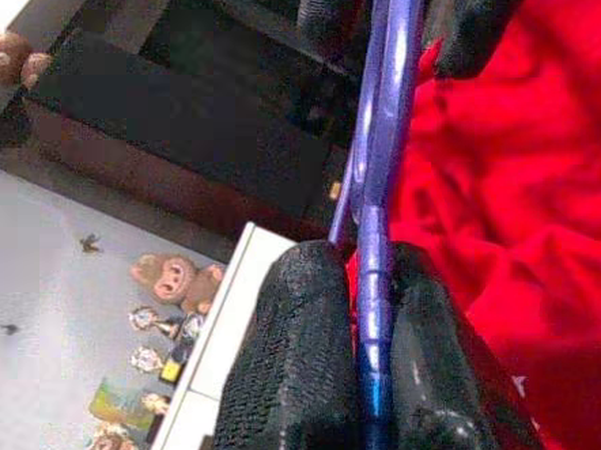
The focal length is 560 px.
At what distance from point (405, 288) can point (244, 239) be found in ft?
3.52

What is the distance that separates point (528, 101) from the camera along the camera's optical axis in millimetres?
197

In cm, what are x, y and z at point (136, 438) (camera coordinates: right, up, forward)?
(-36.2, -47.2, 121.5)

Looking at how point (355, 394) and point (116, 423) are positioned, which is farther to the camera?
point (116, 423)

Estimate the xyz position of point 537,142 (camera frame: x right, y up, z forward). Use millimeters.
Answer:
(84, 29, 194)

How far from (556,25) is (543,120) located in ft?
0.11

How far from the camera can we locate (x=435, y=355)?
6.3cm

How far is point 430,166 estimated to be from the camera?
0.23 meters

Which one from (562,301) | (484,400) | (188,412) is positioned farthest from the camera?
(188,412)

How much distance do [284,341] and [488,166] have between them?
0.542ft

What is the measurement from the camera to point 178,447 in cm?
96.4

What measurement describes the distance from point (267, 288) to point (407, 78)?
3.7 cm

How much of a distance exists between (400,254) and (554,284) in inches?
3.99

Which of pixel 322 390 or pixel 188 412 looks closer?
pixel 322 390

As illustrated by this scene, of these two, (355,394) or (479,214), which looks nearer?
(355,394)

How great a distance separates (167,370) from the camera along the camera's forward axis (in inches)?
49.55

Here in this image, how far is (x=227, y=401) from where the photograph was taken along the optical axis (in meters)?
0.07

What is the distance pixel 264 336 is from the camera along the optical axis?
2.70 inches

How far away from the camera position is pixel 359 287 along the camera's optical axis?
0.247ft

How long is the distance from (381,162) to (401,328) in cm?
2.4

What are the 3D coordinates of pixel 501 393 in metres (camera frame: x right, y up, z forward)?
(0.023, -0.020, 0.064)

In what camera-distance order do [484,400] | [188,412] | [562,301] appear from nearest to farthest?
[484,400] < [562,301] < [188,412]

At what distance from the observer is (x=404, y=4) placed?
8.2cm
